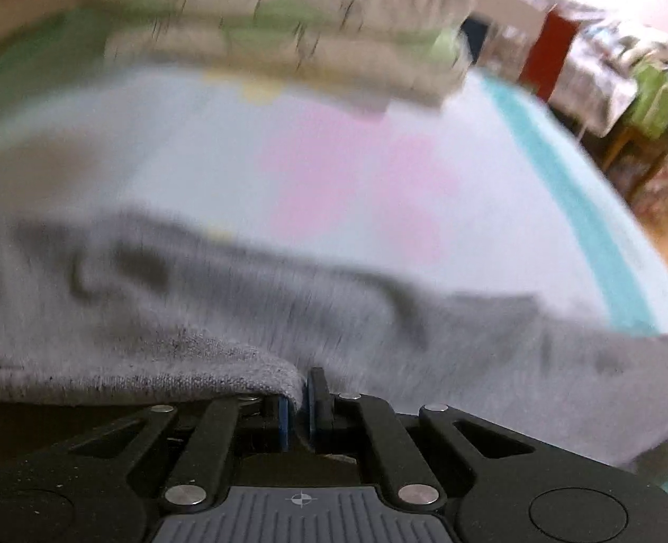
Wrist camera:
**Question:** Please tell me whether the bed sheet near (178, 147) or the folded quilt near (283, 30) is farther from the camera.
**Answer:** the folded quilt

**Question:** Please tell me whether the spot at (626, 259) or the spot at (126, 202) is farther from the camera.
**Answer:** the spot at (626, 259)

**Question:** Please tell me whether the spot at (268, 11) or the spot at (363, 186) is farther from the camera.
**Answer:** the spot at (268, 11)

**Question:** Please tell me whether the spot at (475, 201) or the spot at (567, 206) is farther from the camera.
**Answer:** the spot at (567, 206)

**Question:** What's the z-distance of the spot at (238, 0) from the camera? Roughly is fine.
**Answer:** approx. 49 cm

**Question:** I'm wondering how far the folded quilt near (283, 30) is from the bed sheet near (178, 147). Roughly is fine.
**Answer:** approx. 32 cm

